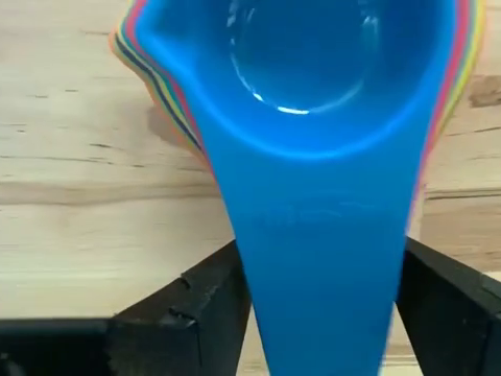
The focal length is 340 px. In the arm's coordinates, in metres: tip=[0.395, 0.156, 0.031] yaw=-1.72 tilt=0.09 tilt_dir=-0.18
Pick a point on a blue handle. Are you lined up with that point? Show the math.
Blue handle: pixel (324, 251)
Spot straight below the gripper: (324, 246)
Gap right in the picture ≈ -0.003 m
Gap up in the picture ≈ 0.014 m
Picture right, in the arm's axes = (cos(yaw), sin(yaw)) = (cos(-1.72), sin(-1.72)) = (-0.149, -0.989)
Picture up, in the arm's axes = (-sin(yaw), cos(yaw)) = (0.989, -0.149)
Move = gap right × picture right + gap up × picture up = -0.003 × (-0.149, -0.989) + 0.014 × (0.989, -0.149) = (0.014, 0.001) m
Goal = tip + move = (0.395, 0.156) + (0.014, 0.001) = (0.409, 0.157) m
Length of the move = √(0.014² + 0.001²) = 0.014 m
Lined up (within 0.02 m)? 0.014 < 0.02, so yes
